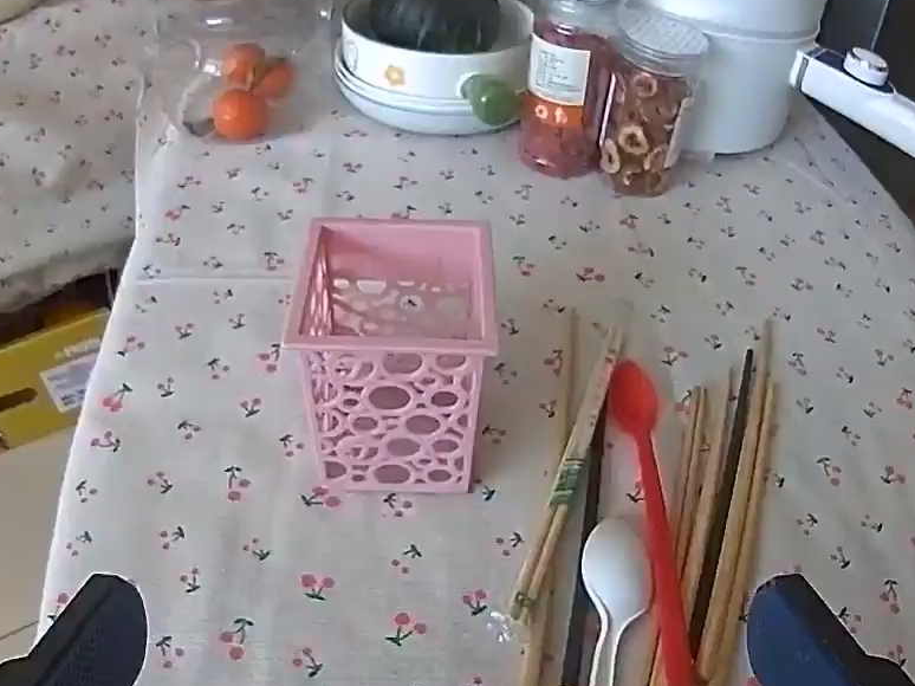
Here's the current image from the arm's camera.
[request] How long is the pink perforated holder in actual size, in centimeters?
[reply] 11.9
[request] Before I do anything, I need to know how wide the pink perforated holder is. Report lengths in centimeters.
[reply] 7.1
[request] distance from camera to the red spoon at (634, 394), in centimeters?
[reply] 36.9
